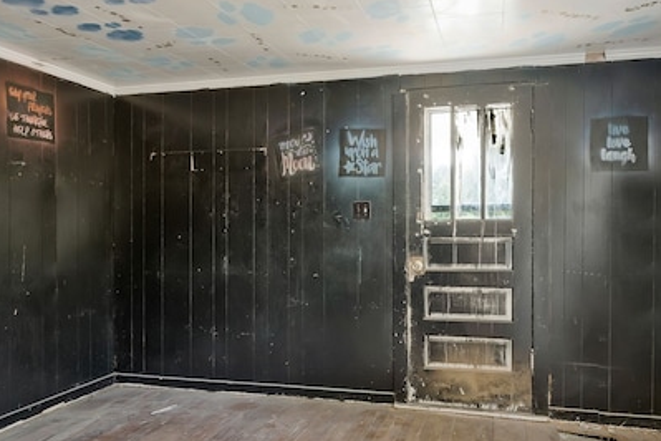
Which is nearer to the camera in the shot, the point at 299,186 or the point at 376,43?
the point at 376,43

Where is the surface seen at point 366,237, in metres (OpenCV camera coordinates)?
(0.29, 0.13, 3.60)

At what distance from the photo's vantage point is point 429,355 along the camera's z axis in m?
3.42

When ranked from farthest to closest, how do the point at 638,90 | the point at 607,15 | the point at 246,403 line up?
the point at 246,403, the point at 638,90, the point at 607,15

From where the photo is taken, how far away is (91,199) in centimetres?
414

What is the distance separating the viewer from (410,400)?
3.44 metres

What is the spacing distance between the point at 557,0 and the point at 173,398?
3787 mm

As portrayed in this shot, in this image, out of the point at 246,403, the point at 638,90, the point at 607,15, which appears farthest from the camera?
the point at 246,403

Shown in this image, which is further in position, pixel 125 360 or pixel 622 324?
pixel 125 360

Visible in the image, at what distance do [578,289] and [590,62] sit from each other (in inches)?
60.8

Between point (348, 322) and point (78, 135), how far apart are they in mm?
2586

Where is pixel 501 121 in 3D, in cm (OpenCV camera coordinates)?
(123, -71, 326)

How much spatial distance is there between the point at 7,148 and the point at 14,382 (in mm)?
1565

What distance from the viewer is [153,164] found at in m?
4.19

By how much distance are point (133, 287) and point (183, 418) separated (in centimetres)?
130

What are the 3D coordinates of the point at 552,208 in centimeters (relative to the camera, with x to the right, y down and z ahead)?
(154, -9, 311)

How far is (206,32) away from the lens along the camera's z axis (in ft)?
9.67

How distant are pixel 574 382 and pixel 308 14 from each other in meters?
2.88

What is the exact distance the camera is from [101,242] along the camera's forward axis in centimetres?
422

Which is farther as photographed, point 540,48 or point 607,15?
point 540,48

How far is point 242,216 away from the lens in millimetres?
3926

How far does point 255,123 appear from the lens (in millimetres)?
3882

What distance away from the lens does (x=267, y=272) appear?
3849 mm
